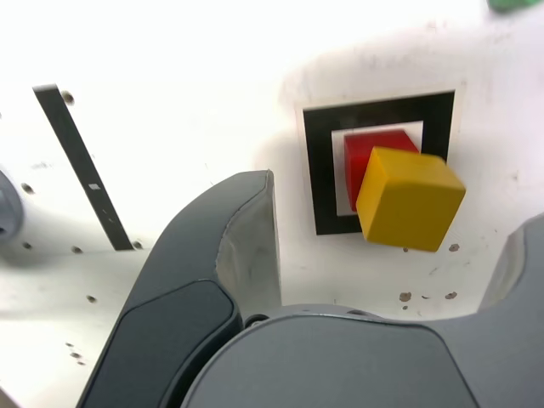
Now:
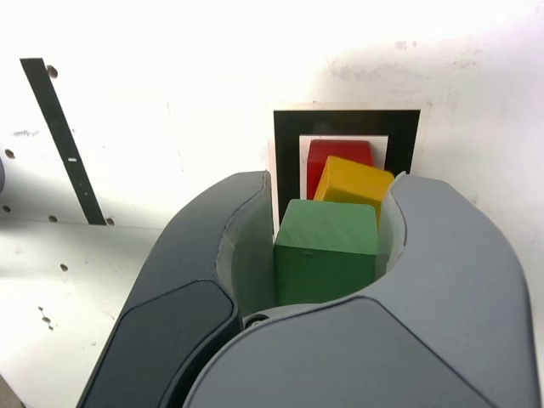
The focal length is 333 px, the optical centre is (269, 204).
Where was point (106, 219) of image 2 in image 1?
[133, 244]
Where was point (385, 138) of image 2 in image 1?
[420, 124]
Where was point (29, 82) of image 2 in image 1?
[44, 111]
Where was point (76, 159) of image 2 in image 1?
[98, 185]
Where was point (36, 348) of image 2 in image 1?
[66, 387]
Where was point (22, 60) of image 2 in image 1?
[35, 90]
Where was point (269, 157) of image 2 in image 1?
[301, 158]
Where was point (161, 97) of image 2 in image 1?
[184, 110]
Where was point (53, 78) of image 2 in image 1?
[69, 104]
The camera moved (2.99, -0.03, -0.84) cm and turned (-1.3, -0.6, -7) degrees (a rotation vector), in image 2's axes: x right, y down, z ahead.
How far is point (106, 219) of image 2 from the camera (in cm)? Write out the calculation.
Same point in image 1: (133, 244)
Lens distortion: small
With the camera's turn undone = (133, 244) rotated by (1.3, 0.6, 7) degrees = (134, 220)
Parallax in x = 134 - 106 = 28 px
Pixels from centre = 134 - 269 = -135 px
Depth = (focal length * move right - pixels from centre * move ahead) / parallax = (333 * 2.99 - (-135) * (-0.84)) / 28 = (995.67 - 113.4) / 28 = 882.27 / 28 = 31.5 cm
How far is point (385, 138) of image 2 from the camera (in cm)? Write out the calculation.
Same point in image 1: (420, 124)
Lens distortion: small
With the camera's turn undone = (420, 124) rotated by (1.3, 0.6, 7) degrees = (434, 135)
Parallax in x = 434 - 385 = 49 px
Pixels from centre = 434 - 269 = 165 px
Depth = (focal length * move right - pixels from centre * move ahead) / parallax = (333 * 2.99 - 165 * (-0.84)) / 49 = (995.67 - (-138.6)) / 49 = 1134.27 / 49 = 23.1 cm
